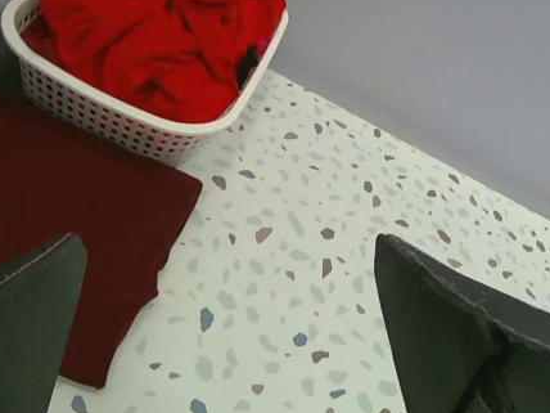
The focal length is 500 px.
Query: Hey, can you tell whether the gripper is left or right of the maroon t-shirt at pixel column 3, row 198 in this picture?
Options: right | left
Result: right
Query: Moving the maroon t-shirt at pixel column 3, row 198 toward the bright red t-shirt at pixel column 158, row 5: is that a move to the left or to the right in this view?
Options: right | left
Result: right
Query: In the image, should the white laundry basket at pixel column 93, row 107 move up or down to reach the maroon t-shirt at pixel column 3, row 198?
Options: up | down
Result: down
